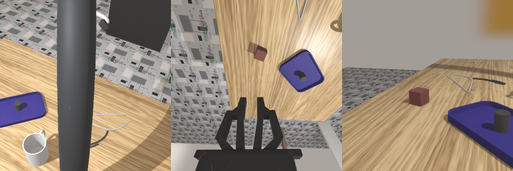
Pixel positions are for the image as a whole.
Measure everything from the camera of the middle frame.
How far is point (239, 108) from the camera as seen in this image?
0.132 m

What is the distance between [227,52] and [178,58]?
147.9 centimetres

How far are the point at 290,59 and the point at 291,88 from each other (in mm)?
188

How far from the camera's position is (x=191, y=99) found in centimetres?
204.8

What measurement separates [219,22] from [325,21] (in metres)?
0.359

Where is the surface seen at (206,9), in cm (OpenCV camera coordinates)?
(-53.8, -82.8, 99.8)

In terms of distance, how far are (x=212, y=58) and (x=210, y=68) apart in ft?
0.623

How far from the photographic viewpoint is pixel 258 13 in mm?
298

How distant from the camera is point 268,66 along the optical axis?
1.415 ft

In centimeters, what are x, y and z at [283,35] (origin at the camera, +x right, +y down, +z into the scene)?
(9.9, -18.6, 34.1)

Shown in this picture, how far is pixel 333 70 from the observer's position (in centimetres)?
44.0

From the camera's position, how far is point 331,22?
31.1 cm

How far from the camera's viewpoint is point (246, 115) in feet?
2.383

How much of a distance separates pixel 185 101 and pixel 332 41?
258.0 centimetres

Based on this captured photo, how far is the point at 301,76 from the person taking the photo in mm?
428

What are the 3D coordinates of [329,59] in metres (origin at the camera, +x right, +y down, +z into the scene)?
(0.315, -0.113, 0.404)

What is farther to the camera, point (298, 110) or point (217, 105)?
point (217, 105)

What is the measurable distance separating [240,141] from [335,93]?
0.659 metres

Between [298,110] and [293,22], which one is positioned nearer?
[293,22]

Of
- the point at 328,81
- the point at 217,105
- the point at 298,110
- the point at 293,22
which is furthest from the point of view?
the point at 217,105

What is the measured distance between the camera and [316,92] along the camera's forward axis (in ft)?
1.782

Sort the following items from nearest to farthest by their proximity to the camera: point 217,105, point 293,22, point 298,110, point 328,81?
point 293,22, point 328,81, point 298,110, point 217,105
